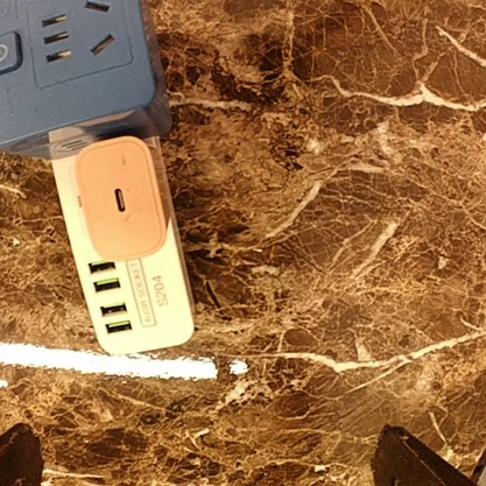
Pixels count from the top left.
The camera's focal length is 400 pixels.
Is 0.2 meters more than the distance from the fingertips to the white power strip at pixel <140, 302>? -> yes
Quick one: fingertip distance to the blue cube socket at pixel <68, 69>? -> approx. 11.5 centimeters
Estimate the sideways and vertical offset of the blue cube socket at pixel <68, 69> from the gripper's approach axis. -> 4.3 centimeters to the left, 9.0 centimeters up
